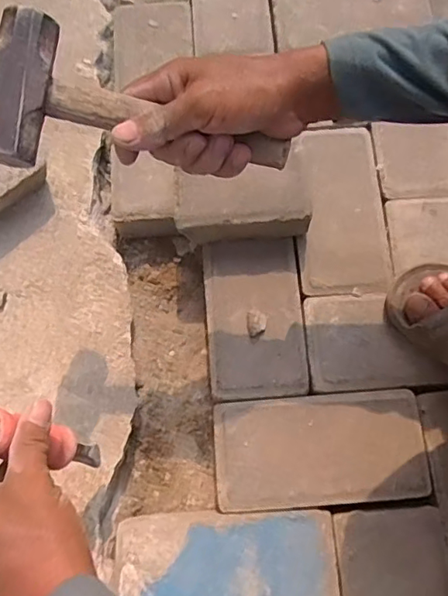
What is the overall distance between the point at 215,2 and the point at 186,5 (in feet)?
0.122

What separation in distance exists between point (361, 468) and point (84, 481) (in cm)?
27.1

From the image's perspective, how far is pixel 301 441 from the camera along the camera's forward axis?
1.790 feet

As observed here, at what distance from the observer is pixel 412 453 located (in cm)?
54.2

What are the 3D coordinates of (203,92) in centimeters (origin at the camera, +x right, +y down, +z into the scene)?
(-1.3, -13.3, 34.3)

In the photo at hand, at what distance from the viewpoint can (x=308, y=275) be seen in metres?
0.595

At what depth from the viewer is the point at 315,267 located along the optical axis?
59.6 cm

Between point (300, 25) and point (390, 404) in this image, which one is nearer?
point (390, 404)

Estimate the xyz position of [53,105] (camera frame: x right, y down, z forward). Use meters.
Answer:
(-0.114, -0.129, 0.357)

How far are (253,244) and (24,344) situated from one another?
26.6 cm

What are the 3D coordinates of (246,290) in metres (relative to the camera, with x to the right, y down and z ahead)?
(0.024, -0.008, 0.587)

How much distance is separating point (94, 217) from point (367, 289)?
1.062 feet

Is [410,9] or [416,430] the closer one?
[416,430]

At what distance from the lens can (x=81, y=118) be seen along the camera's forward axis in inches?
14.36

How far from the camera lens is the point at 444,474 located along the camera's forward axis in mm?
539

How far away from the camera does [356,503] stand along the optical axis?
0.535 m

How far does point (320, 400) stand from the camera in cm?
55.6

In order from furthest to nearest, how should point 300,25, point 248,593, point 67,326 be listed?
point 300,25 → point 67,326 → point 248,593

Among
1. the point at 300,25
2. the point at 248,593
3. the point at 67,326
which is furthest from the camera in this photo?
the point at 300,25

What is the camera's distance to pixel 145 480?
58.9 centimetres

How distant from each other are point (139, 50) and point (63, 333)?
1.186 feet

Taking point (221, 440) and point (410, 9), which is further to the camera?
point (410, 9)

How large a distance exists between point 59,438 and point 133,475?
0.608ft
